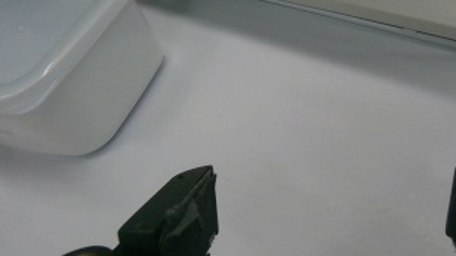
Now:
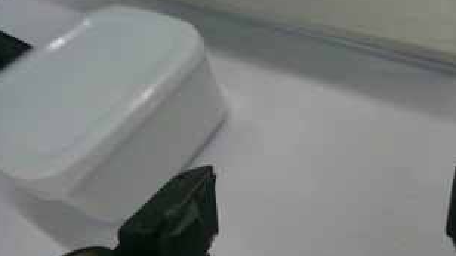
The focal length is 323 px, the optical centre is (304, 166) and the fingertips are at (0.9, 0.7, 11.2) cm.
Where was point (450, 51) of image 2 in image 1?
out of view
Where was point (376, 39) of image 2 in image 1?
[400, 18]
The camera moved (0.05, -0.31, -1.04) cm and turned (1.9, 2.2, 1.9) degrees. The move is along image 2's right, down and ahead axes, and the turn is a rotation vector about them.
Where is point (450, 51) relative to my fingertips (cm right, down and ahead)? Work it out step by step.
Same point in image 1: out of view, so can't triangulate
Estimated depth ≈ 21.7 cm
Right of the camera ≈ 9.9 cm
Down from the camera ≈ -7.9 cm
Offset = (right, down, depth) − fingertips = (9.9, -7.9, 21.7) − (0.9, 0.7, 11.2) = (9.0, -8.6, 10.5) cm
Between the fingers? no
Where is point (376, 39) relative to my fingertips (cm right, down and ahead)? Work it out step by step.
Same point in image 1: (400, 18)
Lens distortion: small
Without the rotation = (400, 18) rotated by (-1.9, -2.2, -1.9) degrees = (381, 29)
Shift in y = 29 − 39 = -10 px
Pixels from centre = 29 − 166 = -137 px
Depth = (focal length × move down − pixels from centre × move ahead) ÷ shift = (323 × (-0.31) − (-137) × (-1.04)) ÷ (-10) = (-100.13 − 142.48) ÷ (-10) = -242.61 ÷ (-10) = 24.3 cm
Right of the camera = (x − centre x) × depth ÷ focal length = (376 − 304) × 24.3 ÷ 323 = 5.4 cm
Down from the camera = (y − centre y) × depth ÷ focal length = (39 − 166) × 24.3 ÷ 323 = -9.6 cm
Offset = (right, down, depth) − fingertips = (5.4, -9.6, 24.3) − (0.9, 0.7, 11.2) = (4.5, -10.3, 13.1) cm
Between the fingers? no
